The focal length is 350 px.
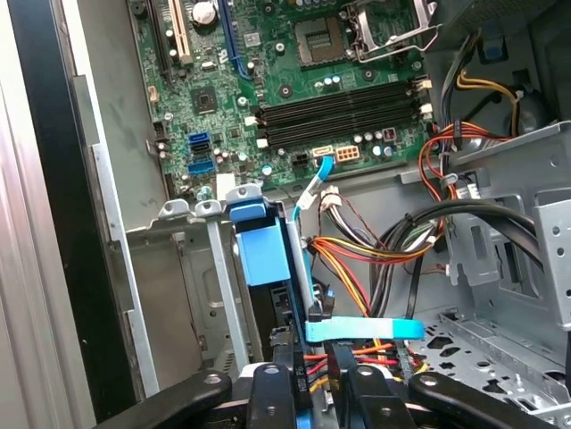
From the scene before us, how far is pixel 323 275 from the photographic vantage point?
12.67 inches

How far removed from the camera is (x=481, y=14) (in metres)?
0.271

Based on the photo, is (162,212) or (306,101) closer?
(162,212)

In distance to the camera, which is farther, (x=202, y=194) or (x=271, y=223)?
(x=202, y=194)

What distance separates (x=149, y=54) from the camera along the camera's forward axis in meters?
0.309

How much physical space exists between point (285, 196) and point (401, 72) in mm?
149

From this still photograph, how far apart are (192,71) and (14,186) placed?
0.195 meters

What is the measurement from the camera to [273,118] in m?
0.303

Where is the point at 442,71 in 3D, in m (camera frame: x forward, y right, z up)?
(0.320, 0.143, 0.135)

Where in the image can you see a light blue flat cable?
(366, 329)

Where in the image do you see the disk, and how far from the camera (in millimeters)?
[263,249], 168 millimeters

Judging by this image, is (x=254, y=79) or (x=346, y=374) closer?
(x=346, y=374)

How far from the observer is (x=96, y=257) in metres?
0.151

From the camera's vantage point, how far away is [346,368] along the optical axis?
11.7 centimetres

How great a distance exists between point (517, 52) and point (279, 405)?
1.231 ft

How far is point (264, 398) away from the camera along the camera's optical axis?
9.1 cm

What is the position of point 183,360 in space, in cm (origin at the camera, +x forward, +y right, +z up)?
(26.1, -7.6, -10.5)

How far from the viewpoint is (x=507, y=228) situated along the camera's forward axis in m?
0.216

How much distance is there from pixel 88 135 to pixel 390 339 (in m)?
0.170
